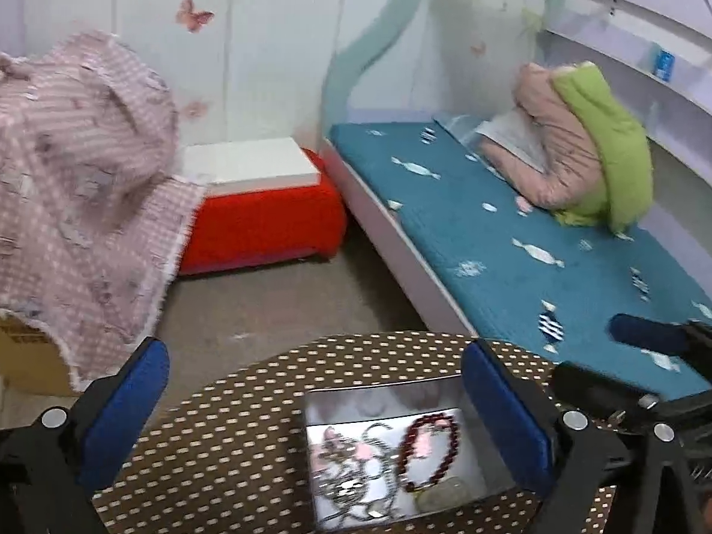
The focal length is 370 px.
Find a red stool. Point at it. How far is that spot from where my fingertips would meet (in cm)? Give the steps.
Where the fingertips would meet: pixel (314, 334), depth ≈ 13.1 cm
Red stool: pixel (269, 226), depth ≈ 122.9 cm
Forward = object depth − fingertip depth = 122.9 − 13.1 = 109.8 cm
Right of the fingertips ≈ -15.0 cm
Down from the fingertips ≈ -7.3 cm
Total distance = √(forward² + right² + down²) = √(109.8² + (-15.0)² + (-7.3)²) = 111.1 cm
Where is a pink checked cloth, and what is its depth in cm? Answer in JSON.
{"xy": [29, 180], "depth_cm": 46.4}
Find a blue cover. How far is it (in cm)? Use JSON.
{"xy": [499, 286], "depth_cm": 82.2}
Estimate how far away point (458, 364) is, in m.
0.321
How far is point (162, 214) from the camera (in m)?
1.040
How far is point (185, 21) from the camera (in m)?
1.027
